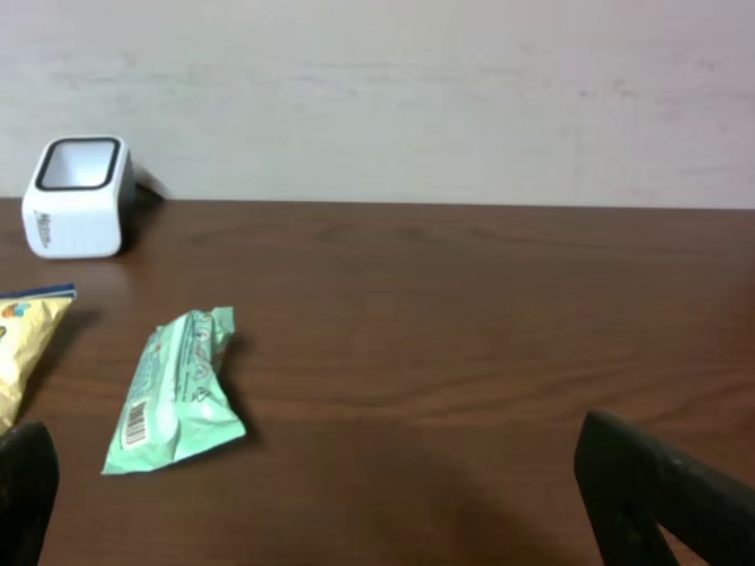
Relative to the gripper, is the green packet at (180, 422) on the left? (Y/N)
Y

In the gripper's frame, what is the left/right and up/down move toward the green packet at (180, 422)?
0.070 metres left; 0.115 metres down

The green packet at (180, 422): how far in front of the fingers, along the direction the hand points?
0.149 metres

